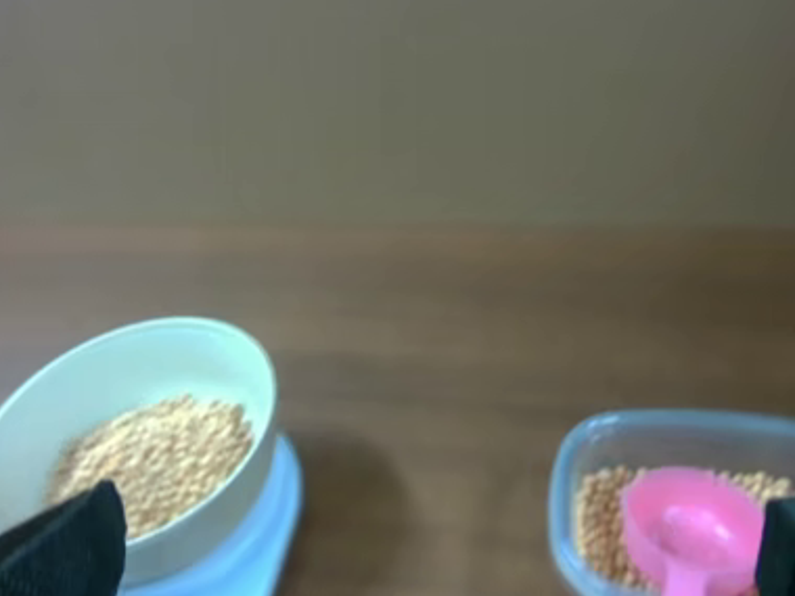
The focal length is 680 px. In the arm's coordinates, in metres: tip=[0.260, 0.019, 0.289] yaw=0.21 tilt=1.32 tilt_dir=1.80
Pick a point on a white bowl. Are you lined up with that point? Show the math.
White bowl: pixel (164, 358)
Going straight down, the gripper lands: below the picture
Gap right in the picture ~ -0.212 m
Gap up in the picture ~ 0.262 m
Picture right, in the arm's axes = (cos(yaw), sin(yaw)) = (cos(0.21), sin(0.21)) = (0.978, 0.208)
Picture up, in the arm's axes = (-sin(yaw), cos(yaw)) = (-0.208, 0.978)
Move = gap right * picture right + gap up * picture up = -0.212 * (0.978, 0.208) + 0.262 * (-0.208, 0.978) = (-0.262, 0.212) m
Goal = tip + move = (0.260, 0.019) + (-0.262, 0.212) = (-0.002, 0.231) m
Length of the move = sqrt((-0.262)**2 + 0.212**2) = 0.337 m
Lined up (within 0.02 m)? 0.337 >= 0.02, so no
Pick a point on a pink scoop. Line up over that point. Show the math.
Pink scoop: pixel (691, 515)
Going straight down, the gripper lands: below the picture
Gap right in the picture ~ 0.114 m
Gap up in the picture ~ 0.162 m
Picture right, in the arm's axes = (cos(yaw), sin(yaw)) = (cos(0.21), sin(0.21)) = (0.978, 0.208)
Picture up, in the arm's axes = (-sin(yaw), cos(yaw)) = (-0.208, 0.978)
Move = gap right * picture right + gap up * picture up = 0.114 * (0.978, 0.208) + 0.162 * (-0.208, 0.978) = (0.078, 0.182) m
Goal = tip + move = (0.260, 0.019) + (0.078, 0.182) = (0.338, 0.201) m
Length of the move = sqrt(0.078**2 + 0.182**2) = 0.198 m
Lined up to begin with (within 0.02 m)? 0.198 >= 0.02, so no
